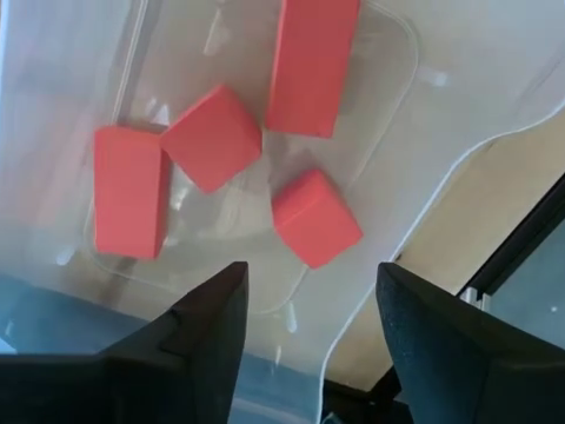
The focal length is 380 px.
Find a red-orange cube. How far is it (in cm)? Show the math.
Position in the image: (131, 160)
Endpoints: (94, 192), (168, 192)
Size in the image = 168 - 94 = 74 px
Physical size ≈ 3.2 cm
Distance from the camera = focal length * physical size / size in the image = 380 * 3.2 / 74 = 16.4 cm
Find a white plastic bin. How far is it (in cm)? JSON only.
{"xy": [467, 66], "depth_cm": 17.6}
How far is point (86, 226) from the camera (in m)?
0.199
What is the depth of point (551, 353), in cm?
6.0
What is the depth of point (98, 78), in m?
0.166
